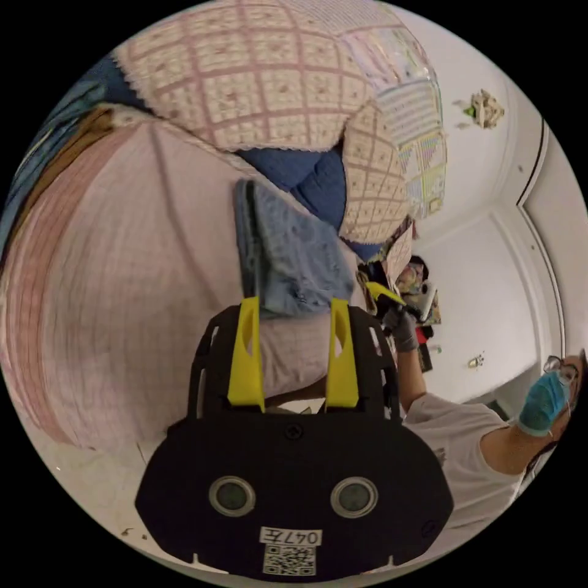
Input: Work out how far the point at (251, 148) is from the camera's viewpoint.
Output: Roughly 522 millimeters from the viewpoint.
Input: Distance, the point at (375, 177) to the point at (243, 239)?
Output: The distance is about 1129 millimeters.
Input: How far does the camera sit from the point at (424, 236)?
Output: Maybe 2956 millimeters.
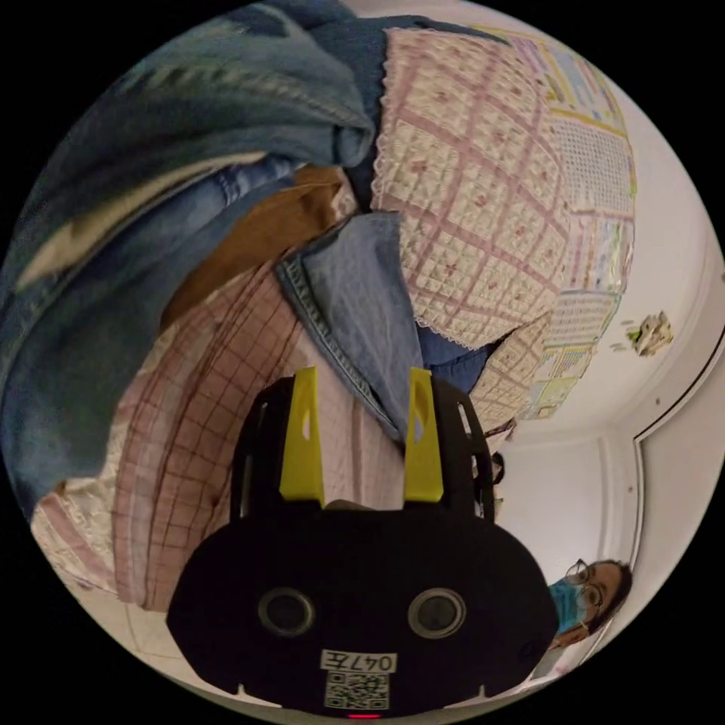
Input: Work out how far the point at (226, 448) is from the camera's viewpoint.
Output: Roughly 175 millimeters from the viewpoint.
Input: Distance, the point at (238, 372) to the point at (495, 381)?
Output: The distance is about 1358 millimeters.
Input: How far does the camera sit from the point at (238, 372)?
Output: Maybe 199 millimeters.
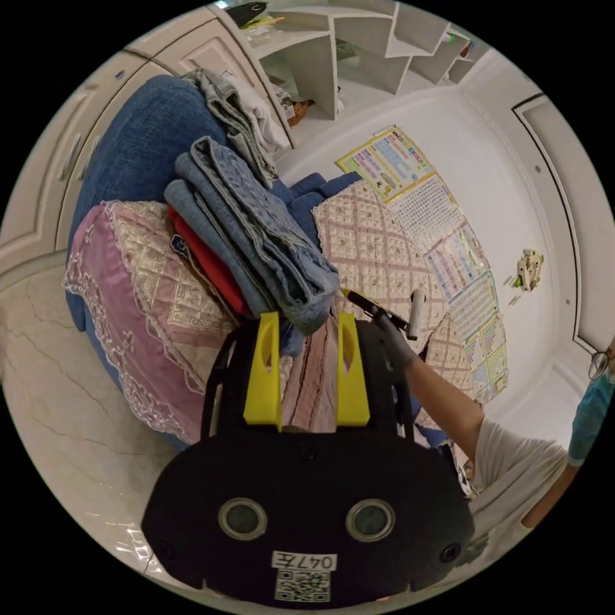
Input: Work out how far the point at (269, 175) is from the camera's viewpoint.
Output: Roughly 552 millimeters from the viewpoint.
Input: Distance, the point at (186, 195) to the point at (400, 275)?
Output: The distance is about 1183 millimeters.
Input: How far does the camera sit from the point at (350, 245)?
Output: Maybe 1008 millimeters.
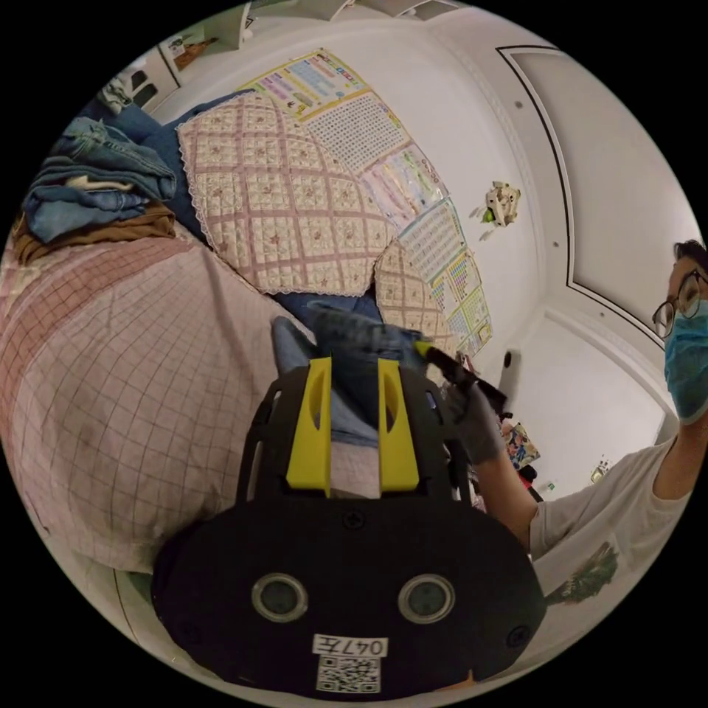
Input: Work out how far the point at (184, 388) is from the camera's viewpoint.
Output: Roughly 200 millimeters from the viewpoint.
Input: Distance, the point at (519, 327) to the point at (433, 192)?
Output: The distance is about 3320 millimeters.
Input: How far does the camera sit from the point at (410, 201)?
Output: Maybe 1458 millimeters.
